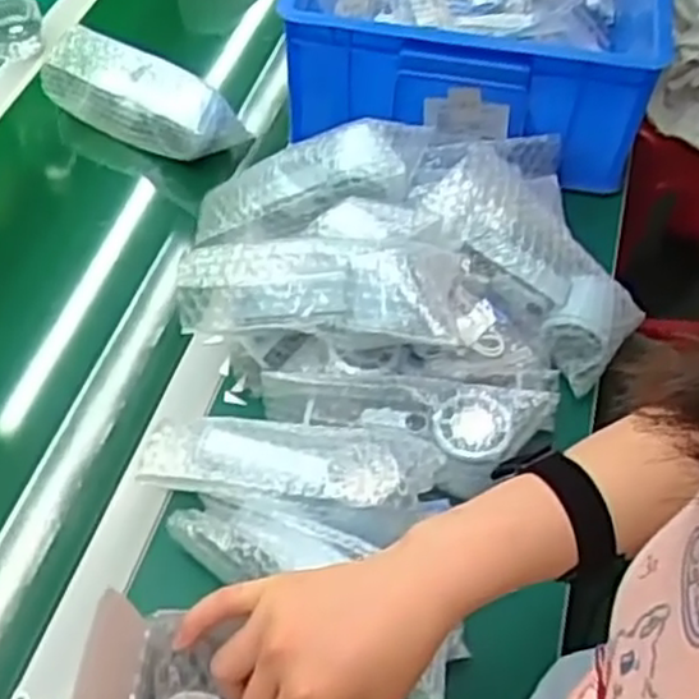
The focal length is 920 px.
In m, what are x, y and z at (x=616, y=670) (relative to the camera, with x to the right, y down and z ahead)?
(0.089, 0.107, 0.318)

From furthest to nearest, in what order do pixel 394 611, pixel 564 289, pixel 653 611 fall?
pixel 564 289 > pixel 394 611 > pixel 653 611

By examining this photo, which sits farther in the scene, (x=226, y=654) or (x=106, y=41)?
(x=106, y=41)

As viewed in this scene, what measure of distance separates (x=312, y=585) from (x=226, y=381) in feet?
1.106

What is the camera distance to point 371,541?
632 millimetres

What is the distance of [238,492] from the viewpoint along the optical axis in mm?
637

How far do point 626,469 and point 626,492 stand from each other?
0.039 ft

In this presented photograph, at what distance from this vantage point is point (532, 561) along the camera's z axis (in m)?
0.455

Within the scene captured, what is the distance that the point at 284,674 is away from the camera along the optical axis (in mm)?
420

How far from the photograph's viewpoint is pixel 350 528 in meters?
0.629

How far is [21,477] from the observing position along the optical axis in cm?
124.6

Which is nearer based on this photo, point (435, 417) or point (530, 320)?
point (435, 417)

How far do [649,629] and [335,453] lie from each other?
363 millimetres

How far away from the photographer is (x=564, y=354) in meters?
0.748

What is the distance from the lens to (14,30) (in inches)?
38.38

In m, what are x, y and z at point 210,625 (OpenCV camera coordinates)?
(-0.067, 0.132, 0.453)

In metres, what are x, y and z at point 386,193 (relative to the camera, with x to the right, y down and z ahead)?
(0.030, -0.127, 0.742)

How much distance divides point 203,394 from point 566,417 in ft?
1.008

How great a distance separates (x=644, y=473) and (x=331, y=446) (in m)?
0.245

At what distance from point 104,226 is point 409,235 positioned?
27.06 inches

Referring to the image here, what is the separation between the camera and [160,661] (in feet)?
1.464

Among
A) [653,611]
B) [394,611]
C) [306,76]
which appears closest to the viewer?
[653,611]

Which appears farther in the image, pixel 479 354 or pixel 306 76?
pixel 306 76
